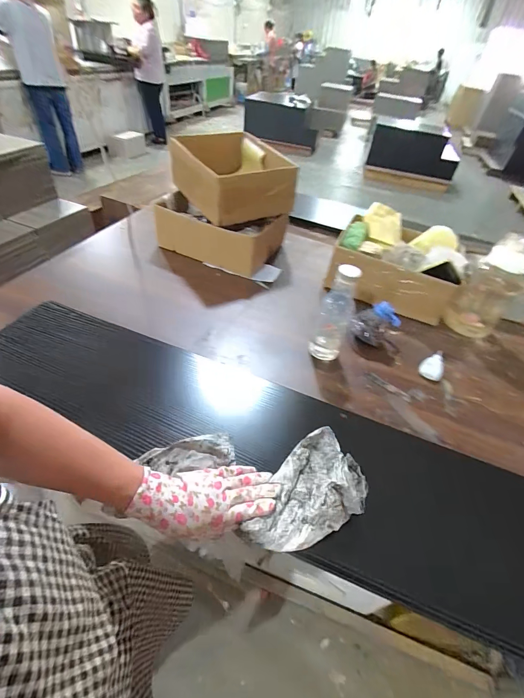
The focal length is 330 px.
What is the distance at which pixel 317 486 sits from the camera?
466 mm

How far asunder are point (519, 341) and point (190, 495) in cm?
85.8

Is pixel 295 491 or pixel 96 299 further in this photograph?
pixel 96 299

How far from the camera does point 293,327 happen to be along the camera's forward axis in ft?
2.49

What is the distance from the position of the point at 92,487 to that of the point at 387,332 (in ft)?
2.24

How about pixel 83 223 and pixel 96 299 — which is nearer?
pixel 96 299

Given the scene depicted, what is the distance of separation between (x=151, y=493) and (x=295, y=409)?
0.29 metres

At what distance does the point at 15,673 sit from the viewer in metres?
0.19

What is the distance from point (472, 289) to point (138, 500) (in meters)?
0.80

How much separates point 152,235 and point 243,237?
305 mm

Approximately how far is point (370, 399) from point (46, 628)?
0.57 metres

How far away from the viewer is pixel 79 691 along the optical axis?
0.780 feet

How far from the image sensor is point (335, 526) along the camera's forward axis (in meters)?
0.42

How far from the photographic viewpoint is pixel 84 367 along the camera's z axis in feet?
1.96

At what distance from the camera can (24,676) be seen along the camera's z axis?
0.20 meters

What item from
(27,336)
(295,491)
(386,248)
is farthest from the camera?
(386,248)

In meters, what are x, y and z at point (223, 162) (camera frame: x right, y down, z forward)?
(-0.123, -0.601, 1.051)

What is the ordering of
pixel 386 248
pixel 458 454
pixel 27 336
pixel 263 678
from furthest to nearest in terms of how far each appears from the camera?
1. pixel 263 678
2. pixel 386 248
3. pixel 27 336
4. pixel 458 454

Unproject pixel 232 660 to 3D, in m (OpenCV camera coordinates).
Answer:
(-0.089, 0.932, 0.978)

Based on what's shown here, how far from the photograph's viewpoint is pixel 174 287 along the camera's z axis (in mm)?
844

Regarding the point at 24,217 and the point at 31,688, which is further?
the point at 24,217

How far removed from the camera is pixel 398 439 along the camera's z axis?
1.870 ft

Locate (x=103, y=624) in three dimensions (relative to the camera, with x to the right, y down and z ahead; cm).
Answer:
(-14.0, 24.3, 28.8)
